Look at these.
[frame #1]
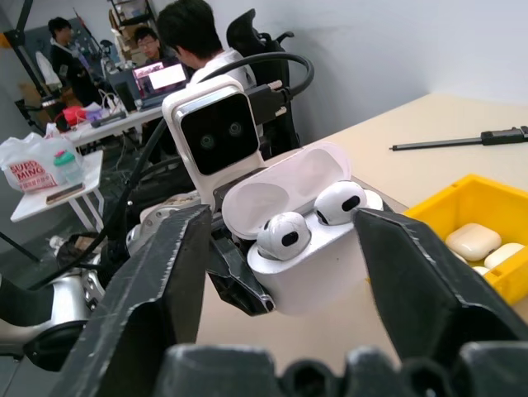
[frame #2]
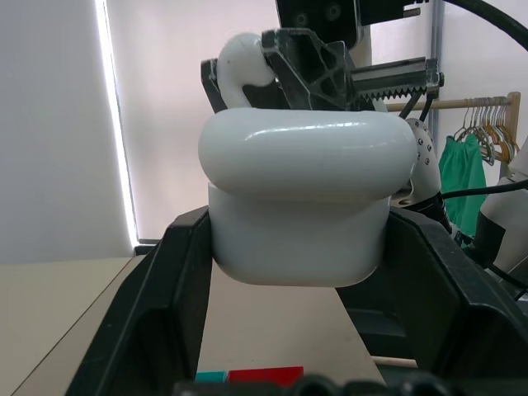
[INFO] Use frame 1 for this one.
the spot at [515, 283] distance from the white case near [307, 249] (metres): 0.248
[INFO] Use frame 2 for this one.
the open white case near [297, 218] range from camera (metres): 0.084
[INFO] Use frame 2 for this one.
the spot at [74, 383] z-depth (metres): 0.053
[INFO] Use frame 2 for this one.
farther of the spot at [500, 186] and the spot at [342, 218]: spot at [500, 186]
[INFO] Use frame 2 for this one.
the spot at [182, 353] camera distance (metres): 0.066
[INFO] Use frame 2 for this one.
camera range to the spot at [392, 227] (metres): 0.089
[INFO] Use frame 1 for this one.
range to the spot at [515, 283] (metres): 0.269
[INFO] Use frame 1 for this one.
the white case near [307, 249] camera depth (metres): 0.124
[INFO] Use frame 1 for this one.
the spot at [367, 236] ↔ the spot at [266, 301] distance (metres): 0.049
